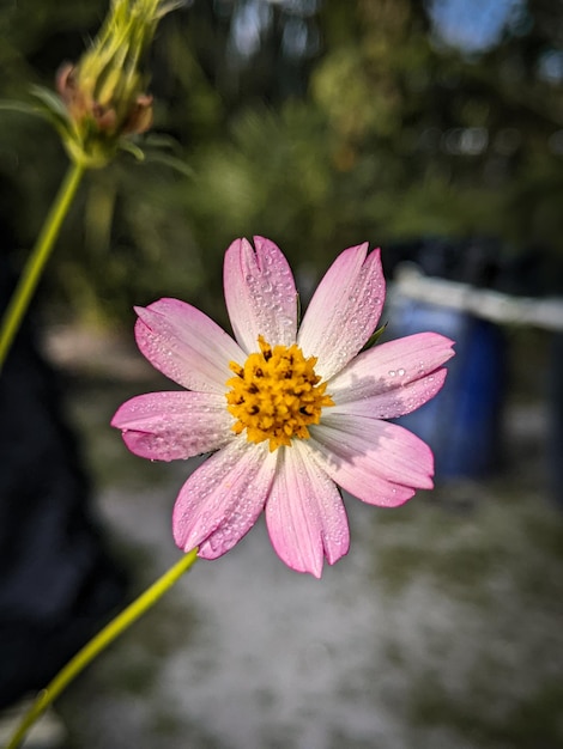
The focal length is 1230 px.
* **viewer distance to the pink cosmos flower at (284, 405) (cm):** 24.1
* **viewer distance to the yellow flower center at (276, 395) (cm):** 23.9
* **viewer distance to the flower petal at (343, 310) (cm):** 23.3
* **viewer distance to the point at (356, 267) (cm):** 22.9
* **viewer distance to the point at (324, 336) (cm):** 24.0
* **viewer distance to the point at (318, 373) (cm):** 24.6
